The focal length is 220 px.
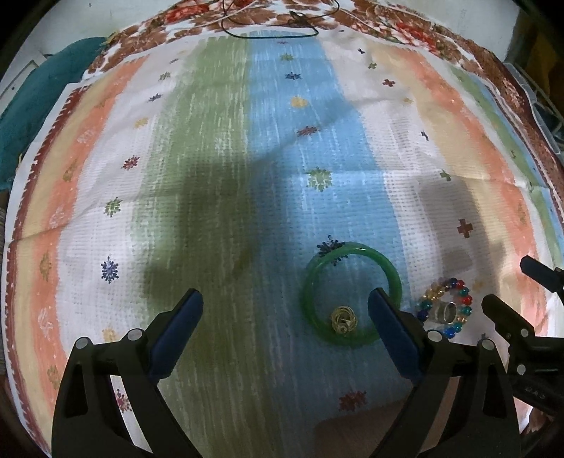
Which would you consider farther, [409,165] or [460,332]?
[409,165]

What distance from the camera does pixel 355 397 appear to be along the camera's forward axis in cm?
11.8

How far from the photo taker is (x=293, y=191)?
16.8 cm

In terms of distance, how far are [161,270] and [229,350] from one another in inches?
3.01

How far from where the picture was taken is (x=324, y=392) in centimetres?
11.9

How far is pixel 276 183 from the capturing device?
0.17 m

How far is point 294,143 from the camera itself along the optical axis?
0.18 metres

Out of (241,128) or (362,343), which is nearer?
(362,343)

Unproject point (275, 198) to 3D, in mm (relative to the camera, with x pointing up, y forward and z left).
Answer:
(27, 166, 8)

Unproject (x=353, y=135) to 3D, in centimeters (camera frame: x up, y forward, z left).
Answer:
(9.5, 18.8, -6.6)

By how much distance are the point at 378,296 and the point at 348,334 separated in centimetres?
5.2

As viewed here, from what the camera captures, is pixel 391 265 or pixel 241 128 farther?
pixel 241 128

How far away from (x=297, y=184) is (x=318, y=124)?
0.08 metres

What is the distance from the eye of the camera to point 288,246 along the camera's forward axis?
155mm

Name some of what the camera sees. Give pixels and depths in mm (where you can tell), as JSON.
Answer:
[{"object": "small gold ring", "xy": [343, 320]}, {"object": "striped cloth", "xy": [212, 158], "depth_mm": 178}, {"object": "green bangle", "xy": [351, 294]}, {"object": "brownish jewelry box", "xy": [356, 437]}, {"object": "silver ring", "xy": [444, 311]}, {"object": "teal cloth", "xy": [32, 94]}]

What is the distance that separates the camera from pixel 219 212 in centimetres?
16.1

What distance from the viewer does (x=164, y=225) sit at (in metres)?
0.15

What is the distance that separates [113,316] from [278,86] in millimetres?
292
